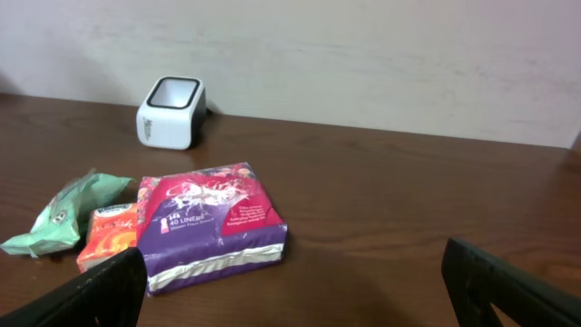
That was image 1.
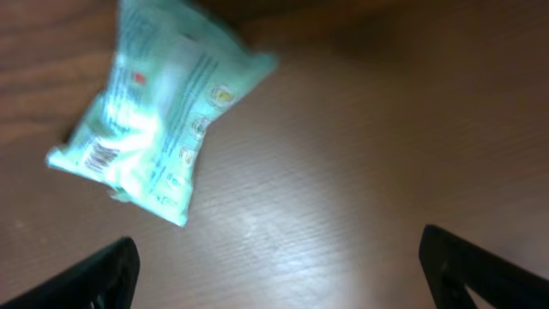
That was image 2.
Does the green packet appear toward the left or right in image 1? left
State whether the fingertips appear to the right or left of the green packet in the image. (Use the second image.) right
